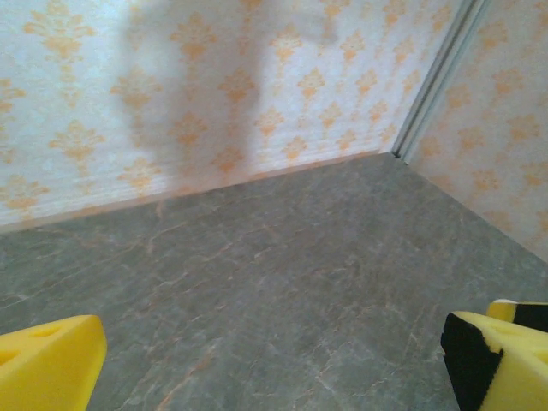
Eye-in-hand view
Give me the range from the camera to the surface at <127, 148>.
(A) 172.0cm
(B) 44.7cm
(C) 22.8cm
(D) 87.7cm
(B) 44.7cm
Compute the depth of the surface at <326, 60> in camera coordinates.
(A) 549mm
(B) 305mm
(A) 549mm
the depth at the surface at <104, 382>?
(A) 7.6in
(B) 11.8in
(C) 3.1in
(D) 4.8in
(B) 11.8in
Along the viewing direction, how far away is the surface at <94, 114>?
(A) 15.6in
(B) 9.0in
(A) 15.6in
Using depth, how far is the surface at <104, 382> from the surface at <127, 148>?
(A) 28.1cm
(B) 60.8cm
(A) 28.1cm
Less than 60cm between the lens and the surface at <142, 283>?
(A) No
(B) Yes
(B) Yes
